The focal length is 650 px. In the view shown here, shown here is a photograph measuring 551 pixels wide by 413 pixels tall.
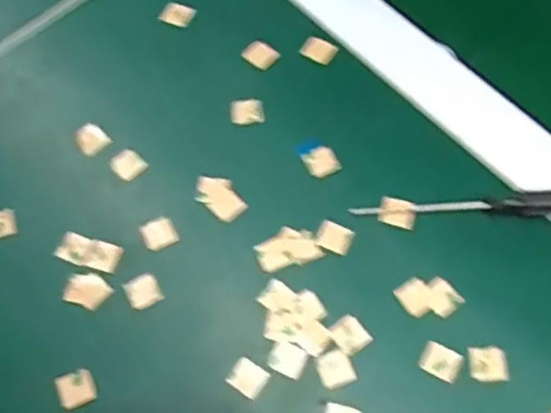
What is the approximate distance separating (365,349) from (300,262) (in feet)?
0.189

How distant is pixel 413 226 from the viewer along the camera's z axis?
358mm

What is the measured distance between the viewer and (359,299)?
34.6 centimetres

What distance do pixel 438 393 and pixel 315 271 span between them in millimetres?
89

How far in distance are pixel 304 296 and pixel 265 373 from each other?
4.4 centimetres

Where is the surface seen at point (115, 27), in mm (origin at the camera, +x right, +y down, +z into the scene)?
(-102, -115, 418)

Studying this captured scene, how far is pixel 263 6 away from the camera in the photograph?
0.421 m

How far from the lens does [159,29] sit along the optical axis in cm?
42.0

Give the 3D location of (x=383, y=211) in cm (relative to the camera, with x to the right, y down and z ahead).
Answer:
(6.0, 0.3, 36.1)

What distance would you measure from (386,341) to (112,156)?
19.0cm

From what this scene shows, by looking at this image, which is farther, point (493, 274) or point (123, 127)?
point (123, 127)

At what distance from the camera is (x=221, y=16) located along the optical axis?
424mm

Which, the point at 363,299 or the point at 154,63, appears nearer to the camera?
the point at 363,299

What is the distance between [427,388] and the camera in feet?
1.076

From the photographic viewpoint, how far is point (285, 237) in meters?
0.360

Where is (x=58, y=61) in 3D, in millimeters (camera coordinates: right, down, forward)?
(-136, -91, 411)

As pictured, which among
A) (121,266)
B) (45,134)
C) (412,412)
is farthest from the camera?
(45,134)

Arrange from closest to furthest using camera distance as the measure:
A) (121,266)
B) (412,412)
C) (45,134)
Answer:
(412,412) → (121,266) → (45,134)

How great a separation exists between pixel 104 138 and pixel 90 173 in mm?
24

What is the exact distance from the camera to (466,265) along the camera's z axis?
1.136ft

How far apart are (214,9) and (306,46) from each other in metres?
0.070

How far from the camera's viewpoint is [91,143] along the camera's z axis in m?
0.387

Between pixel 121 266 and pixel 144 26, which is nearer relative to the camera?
pixel 121 266
